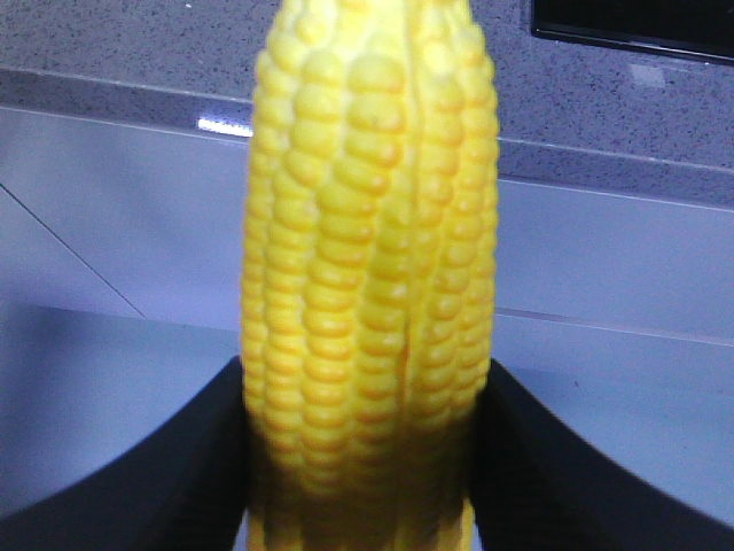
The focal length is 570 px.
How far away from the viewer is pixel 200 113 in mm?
381

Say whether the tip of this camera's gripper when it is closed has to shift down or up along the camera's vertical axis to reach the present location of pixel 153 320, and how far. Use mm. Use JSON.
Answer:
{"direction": "down", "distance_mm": 97}

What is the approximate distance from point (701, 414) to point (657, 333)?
524 mm

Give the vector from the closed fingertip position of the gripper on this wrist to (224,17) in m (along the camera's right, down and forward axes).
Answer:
(-0.097, -0.192, 0.262)

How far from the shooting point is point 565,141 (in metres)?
0.369

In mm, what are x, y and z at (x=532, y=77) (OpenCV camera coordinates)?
(111, -122, 384)

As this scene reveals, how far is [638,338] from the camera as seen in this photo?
804 mm

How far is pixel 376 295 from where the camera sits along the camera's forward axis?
0.281ft

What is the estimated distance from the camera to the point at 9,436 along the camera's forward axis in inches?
40.95

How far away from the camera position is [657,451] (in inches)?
44.16

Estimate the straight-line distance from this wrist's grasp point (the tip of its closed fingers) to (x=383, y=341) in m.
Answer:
0.038

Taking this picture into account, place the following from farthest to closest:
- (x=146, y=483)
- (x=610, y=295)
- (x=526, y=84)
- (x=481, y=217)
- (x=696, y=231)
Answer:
(x=610, y=295) → (x=696, y=231) → (x=526, y=84) → (x=481, y=217) → (x=146, y=483)

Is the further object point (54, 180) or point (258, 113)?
point (54, 180)

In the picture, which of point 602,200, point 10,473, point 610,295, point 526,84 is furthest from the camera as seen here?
point 10,473

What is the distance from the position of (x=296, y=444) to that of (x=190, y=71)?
13.05 inches

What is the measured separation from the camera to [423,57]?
0.083m

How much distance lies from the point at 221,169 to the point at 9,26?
0.169 m

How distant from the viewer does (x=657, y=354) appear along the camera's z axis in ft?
2.863

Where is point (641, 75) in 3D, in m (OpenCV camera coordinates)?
(0.188, -0.126, 0.393)

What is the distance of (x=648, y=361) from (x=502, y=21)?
2.353ft

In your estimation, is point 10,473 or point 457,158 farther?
point 10,473

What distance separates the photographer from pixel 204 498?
2.63 inches

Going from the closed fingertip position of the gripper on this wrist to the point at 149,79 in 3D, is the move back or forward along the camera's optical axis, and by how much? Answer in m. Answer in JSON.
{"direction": "forward", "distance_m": 0.244}

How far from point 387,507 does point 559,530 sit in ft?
0.117

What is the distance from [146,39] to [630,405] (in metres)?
1.116

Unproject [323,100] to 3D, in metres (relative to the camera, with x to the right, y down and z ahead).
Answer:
(-0.006, -0.023, 0.081)

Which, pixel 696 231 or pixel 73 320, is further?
pixel 73 320
